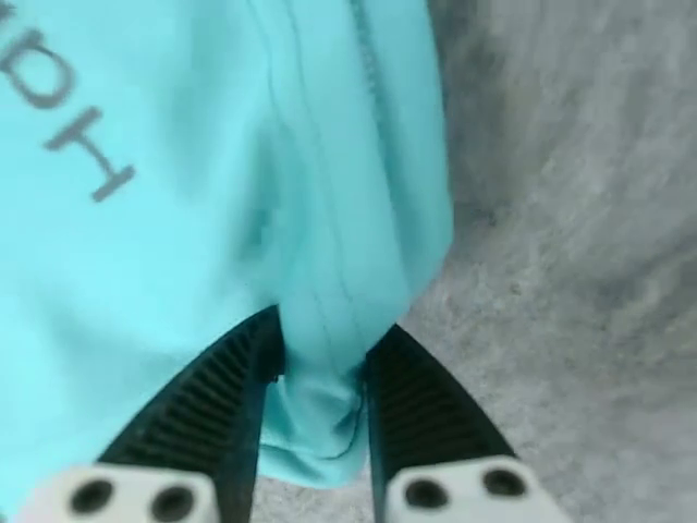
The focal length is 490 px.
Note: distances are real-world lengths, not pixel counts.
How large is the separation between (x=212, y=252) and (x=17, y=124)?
2.10 inches

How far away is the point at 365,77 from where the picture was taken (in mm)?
103

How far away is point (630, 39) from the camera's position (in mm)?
104

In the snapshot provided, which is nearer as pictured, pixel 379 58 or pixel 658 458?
pixel 379 58

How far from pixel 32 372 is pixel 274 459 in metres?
0.076

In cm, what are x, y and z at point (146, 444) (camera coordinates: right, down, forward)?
(-3.3, 3.2, 8.4)

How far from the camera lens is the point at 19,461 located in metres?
0.162

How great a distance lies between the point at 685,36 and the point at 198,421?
0.125m

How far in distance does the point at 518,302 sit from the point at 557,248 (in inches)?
0.70

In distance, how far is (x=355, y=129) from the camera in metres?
0.106

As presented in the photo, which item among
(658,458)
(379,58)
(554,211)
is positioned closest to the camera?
(379,58)

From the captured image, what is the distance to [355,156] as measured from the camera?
0.108m

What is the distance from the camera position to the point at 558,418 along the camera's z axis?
15.2cm

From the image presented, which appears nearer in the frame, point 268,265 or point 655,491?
point 268,265

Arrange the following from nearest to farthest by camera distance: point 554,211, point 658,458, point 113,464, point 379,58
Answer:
point 113,464 → point 379,58 → point 554,211 → point 658,458

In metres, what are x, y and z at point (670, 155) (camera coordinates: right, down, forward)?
(0.076, -0.023, 0.115)

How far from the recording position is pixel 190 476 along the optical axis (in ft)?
0.247

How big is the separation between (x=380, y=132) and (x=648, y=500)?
0.156 m

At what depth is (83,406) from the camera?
0.151 m

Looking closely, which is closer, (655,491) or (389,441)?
(389,441)

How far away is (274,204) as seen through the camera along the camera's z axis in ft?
0.397

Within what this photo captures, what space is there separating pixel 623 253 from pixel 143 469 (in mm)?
118

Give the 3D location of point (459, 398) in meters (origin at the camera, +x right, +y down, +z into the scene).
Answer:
(0.022, 0.028, 0.096)
